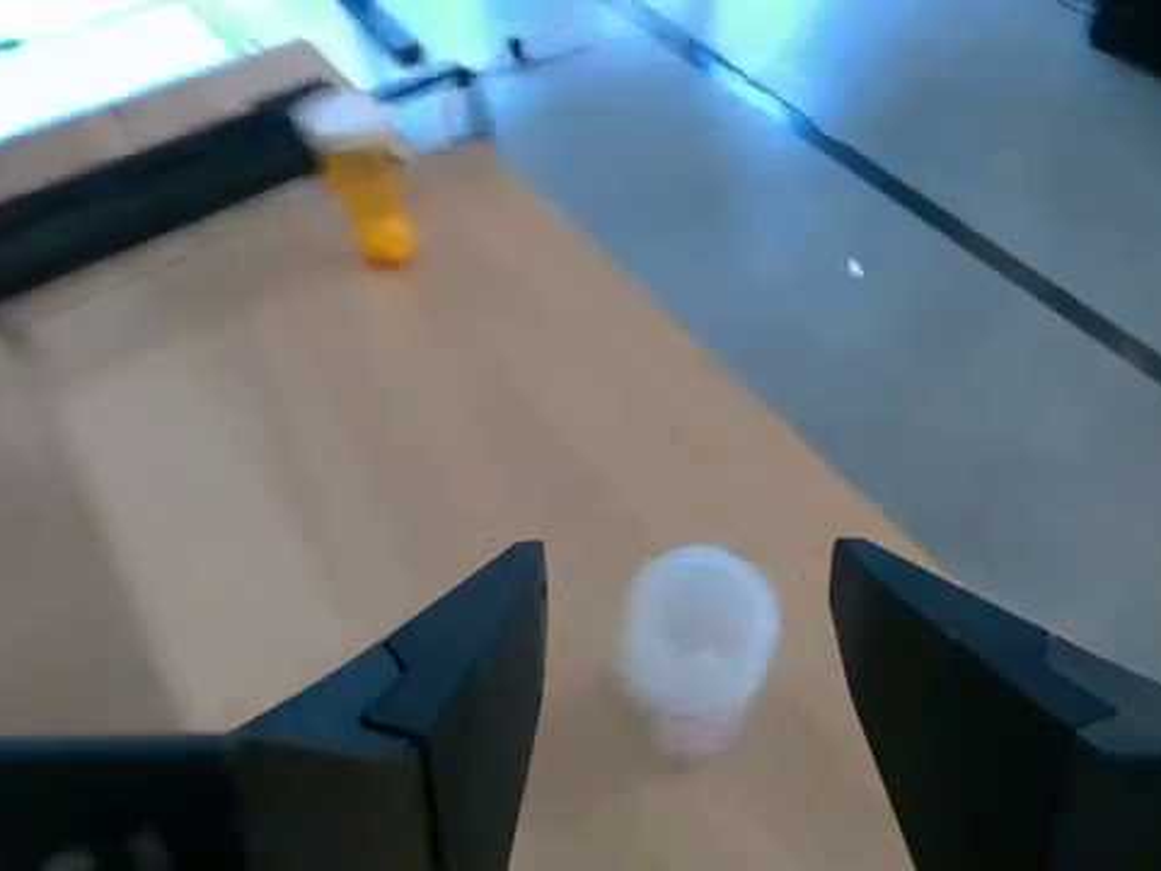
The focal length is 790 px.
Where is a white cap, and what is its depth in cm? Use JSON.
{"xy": [339, 119], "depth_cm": 25.3}
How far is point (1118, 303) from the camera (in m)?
1.589
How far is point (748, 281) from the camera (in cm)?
161.0
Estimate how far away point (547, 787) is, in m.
0.197
